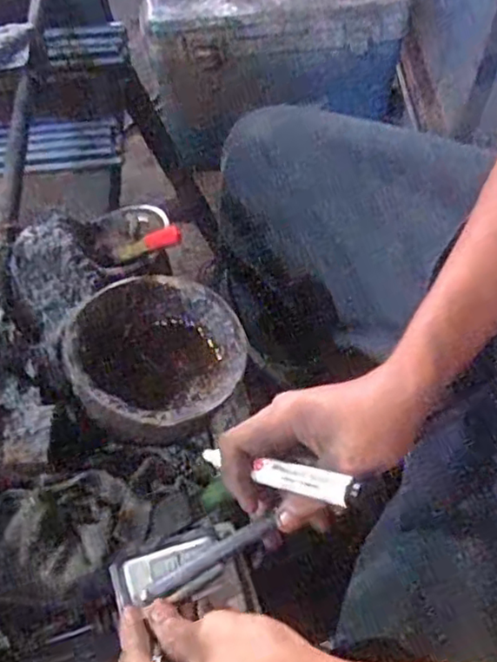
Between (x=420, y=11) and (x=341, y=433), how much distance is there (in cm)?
114.5

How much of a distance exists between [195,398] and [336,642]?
188mm

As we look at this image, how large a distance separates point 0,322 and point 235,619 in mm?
255

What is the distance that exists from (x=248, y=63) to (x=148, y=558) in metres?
0.98

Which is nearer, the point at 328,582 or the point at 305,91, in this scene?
the point at 328,582

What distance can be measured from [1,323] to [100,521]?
153 millimetres

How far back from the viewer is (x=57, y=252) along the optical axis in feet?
1.55

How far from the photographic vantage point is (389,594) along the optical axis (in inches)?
16.06

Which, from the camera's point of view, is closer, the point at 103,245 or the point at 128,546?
the point at 128,546

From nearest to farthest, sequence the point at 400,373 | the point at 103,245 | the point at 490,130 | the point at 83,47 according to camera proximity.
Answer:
1. the point at 400,373
2. the point at 103,245
3. the point at 83,47
4. the point at 490,130

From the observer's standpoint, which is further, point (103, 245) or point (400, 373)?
point (103, 245)

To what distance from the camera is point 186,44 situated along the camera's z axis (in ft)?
3.70

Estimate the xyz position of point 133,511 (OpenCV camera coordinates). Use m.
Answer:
(-0.077, 0.121, 0.419)

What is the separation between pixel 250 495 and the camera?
0.39 meters

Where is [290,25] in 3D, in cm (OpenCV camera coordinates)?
(7.8, -56.3, 113.5)

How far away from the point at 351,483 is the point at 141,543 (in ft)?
0.50

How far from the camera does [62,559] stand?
394 mm

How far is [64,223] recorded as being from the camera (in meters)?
0.51

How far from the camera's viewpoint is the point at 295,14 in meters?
1.13

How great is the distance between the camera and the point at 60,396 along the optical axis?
0.43m

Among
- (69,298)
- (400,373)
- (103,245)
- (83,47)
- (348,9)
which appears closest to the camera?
(400,373)

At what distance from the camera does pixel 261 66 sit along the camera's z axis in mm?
1143

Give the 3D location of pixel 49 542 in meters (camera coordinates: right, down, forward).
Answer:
(-0.126, 0.134, 0.396)
